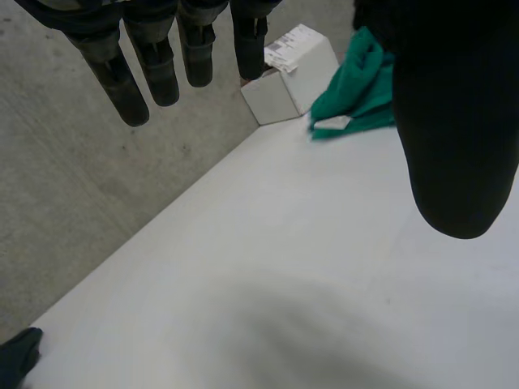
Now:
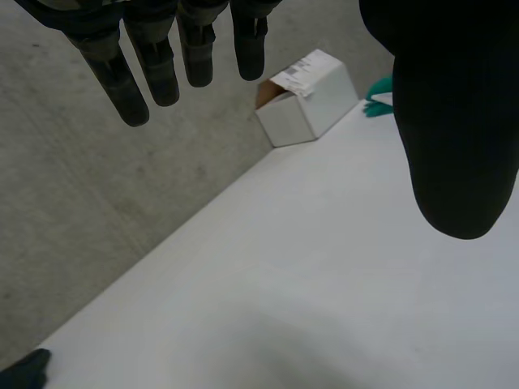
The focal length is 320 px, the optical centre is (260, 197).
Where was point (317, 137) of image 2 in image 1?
[302, 114]
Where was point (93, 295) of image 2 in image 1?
[82, 275]
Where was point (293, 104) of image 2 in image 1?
[278, 80]
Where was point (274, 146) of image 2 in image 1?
[259, 124]
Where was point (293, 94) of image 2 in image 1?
[277, 70]
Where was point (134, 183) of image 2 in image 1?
[118, 163]
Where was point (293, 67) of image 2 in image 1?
[276, 43]
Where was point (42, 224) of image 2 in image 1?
[26, 206]
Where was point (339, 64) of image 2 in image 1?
[323, 39]
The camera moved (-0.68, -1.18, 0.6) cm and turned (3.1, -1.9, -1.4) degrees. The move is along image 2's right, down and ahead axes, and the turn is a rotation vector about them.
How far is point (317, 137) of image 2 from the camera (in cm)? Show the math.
In image 1: (302, 114)
Lens distortion: small
Without the rotation = (302, 114) rotated by (-3.1, 1.9, 1.4) degrees = (314, 133)
Disparity in y = 133 − 137 = -4 px, too small to triangulate
Estimated depth ≈ 74.1 cm
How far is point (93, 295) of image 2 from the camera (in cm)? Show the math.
In image 1: (82, 275)
Lens distortion: small
Without the rotation = (82, 275) rotated by (-3.1, 1.9, 1.4) degrees = (91, 288)
Disparity in y = 288 − 295 = -7 px, too small to triangulate
Estimated depth ≈ 60.2 cm
